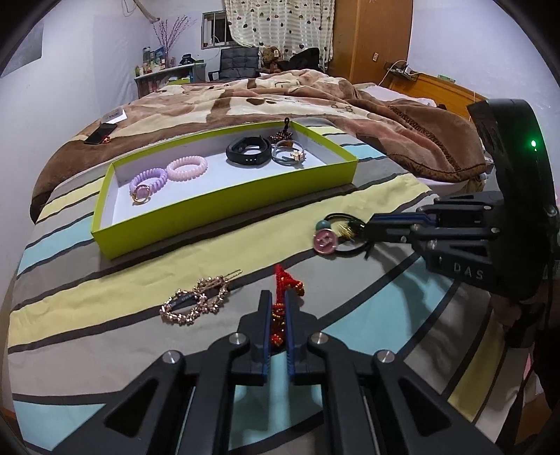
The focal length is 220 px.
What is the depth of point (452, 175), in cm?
50.6
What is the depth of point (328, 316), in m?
0.132
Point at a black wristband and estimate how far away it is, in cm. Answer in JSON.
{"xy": [236, 154], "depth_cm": 24.5}
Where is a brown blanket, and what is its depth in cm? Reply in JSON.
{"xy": [432, 142], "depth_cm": 56.0}
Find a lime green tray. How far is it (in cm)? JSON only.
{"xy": [123, 228], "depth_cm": 13.6}
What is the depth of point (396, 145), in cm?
54.1
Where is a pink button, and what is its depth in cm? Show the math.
Pixel: (325, 240)
Edge pixels: (325, 228), (325, 254)
Size in pixels = 254 - 228 = 26 px
True size ≈ 2.1 cm
Depth = focal length × true size / size in pixels = 220 × 2.1 / 26 = 17.8 cm
